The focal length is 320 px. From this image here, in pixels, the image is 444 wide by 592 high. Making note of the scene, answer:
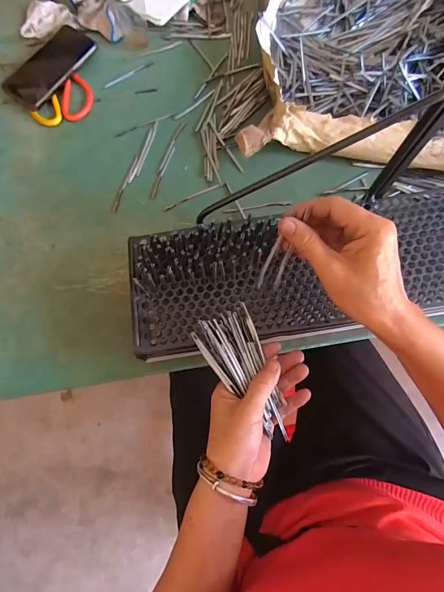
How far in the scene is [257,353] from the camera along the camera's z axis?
1.105ft

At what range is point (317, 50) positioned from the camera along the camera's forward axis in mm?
529

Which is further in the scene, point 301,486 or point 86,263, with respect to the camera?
point 86,263

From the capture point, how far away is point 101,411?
1.00 meters

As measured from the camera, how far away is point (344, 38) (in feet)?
1.83

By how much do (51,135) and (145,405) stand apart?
77.3 cm

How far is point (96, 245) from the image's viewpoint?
0.48 m

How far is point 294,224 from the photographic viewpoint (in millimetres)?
269

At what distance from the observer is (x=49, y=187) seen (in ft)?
1.68

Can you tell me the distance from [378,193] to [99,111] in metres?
0.47

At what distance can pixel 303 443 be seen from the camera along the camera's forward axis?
429mm

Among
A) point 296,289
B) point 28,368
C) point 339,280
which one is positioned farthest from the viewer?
point 28,368

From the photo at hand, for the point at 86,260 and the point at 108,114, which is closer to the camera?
the point at 86,260

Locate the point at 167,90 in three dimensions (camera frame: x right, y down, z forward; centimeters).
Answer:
(-9.2, -35.0, 54.8)

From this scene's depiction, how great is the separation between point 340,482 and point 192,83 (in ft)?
2.10

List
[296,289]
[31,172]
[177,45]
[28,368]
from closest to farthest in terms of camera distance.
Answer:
1. [296,289]
2. [28,368]
3. [31,172]
4. [177,45]

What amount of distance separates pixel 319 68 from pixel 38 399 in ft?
3.73

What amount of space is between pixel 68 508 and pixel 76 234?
87.3cm

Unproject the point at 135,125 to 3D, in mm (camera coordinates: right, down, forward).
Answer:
(-144, -284, 539)

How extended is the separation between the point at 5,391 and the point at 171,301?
270 mm

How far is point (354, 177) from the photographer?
1.603ft

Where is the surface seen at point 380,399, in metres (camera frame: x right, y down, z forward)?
(0.224, 0.146, 0.452)

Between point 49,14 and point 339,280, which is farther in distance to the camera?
point 49,14
